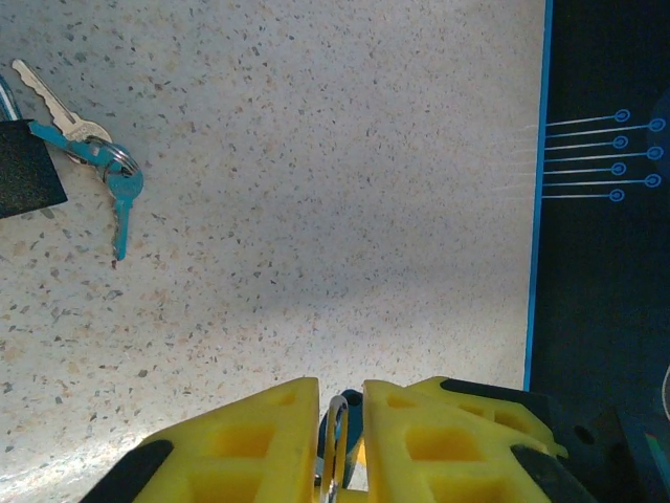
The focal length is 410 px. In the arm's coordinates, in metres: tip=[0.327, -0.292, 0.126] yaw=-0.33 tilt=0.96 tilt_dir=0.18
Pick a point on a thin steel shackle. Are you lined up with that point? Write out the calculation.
Thin steel shackle: at (335, 435)
Where the gripper would land if it went straight down: (125, 324)
Offset right in the picture ≈ 0.018 m
Offset up in the picture ≈ -0.021 m
Picture right, in the arm's axes = (cos(yaw), sin(yaw)) = (cos(-0.33), sin(-0.33)) = (0.946, -0.324)
Picture up, in the arm's axes = (-sin(yaw), cos(yaw)) = (0.324, 0.946)
Move = offset right × picture right + offset up × picture up = 0.018 × (0.946, -0.324) + (-0.021) × (0.324, 0.946) = (0.010, -0.026) m
Goal = tip + move = (0.327, -0.292) + (0.010, -0.026) = (0.337, -0.318) m
Distance to move = √(0.010² + (-0.026)²) = 0.028 m
Lined up (within 0.02 m)? 0.028 ≥ 0.02, so no
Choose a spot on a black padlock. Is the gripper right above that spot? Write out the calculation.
Black padlock: at (23, 168)
Where the gripper would land if it went straight down: (125, 324)
Offset right in the picture ≈ -0.035 m
Offset up in the picture ≈ 0.058 m
Picture right, in the arm's axes = (cos(yaw), sin(yaw)) = (cos(-0.33), sin(-0.33)) = (0.946, -0.324)
Picture up, in the arm's axes = (-sin(yaw), cos(yaw)) = (0.324, 0.946)
Move = offset right × picture right + offset up × picture up = -0.035 × (0.946, -0.324) + 0.058 × (0.324, 0.946) = (-0.014, 0.066) m
Goal = tip + move = (0.327, -0.292) + (-0.014, 0.066) = (0.313, -0.226) m
Distance to move = √((-0.014)² + 0.066²) = 0.067 m
Lined up (within 0.02 m)? 0.067 ≥ 0.02, so no
